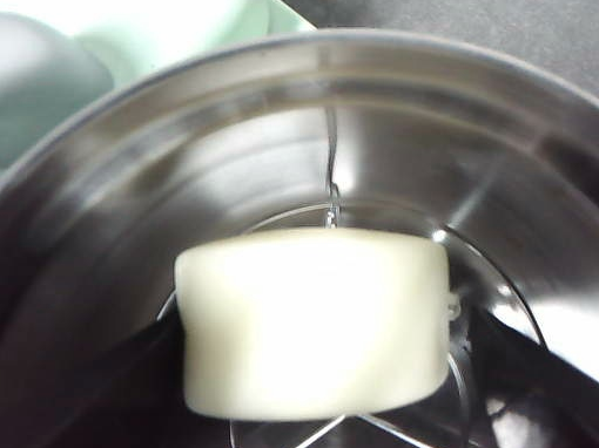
Do we move right or left to line up with the pot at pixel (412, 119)? Answer: Right.
Gripper needs to face the plain bun. What's the shift across and up/down? Answer: 0.1 in to the left, then 0.7 in up.
How far above or below the gripper's pointing line is the pot in the wrist camera image? Answer: 1.9 in up.
